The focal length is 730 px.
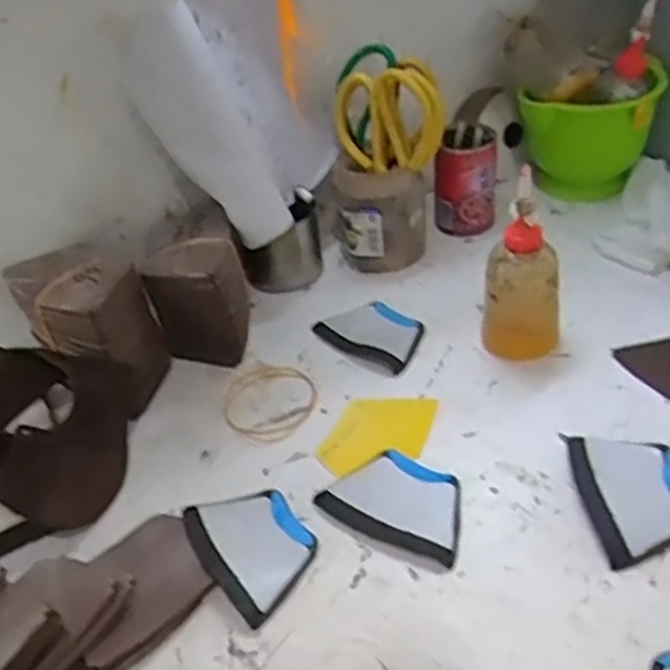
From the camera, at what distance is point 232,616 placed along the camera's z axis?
46.6 cm

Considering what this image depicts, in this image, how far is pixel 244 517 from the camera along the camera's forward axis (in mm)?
518

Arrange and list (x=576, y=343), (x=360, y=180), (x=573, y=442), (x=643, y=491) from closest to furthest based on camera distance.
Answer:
1. (x=643, y=491)
2. (x=573, y=442)
3. (x=576, y=343)
4. (x=360, y=180)

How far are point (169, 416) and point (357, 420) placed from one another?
0.159 metres

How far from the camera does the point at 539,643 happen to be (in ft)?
1.420

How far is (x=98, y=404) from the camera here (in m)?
0.552

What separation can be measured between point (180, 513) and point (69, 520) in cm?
7.7

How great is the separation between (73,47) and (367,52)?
26.1 centimetres

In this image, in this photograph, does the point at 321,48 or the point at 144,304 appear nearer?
the point at 144,304

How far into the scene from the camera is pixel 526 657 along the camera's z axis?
0.427 m

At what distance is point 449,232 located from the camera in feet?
2.481

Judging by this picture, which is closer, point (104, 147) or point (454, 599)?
point (454, 599)

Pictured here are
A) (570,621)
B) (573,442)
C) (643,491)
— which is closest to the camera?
(570,621)

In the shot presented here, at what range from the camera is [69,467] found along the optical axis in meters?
0.525

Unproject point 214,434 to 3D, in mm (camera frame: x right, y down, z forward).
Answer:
(-97, 80, 587)

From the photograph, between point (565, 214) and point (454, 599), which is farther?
point (565, 214)

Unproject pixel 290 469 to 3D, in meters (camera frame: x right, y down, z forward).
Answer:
(-0.034, 0.102, 0.555)

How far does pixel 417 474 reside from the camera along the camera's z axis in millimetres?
530

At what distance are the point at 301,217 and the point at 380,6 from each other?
0.940 ft

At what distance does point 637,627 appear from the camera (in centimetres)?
43.2

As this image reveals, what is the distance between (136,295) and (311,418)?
7.03 inches

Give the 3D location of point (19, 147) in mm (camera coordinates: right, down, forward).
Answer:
(-267, -159, 614)

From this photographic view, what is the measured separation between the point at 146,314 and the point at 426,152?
0.293m
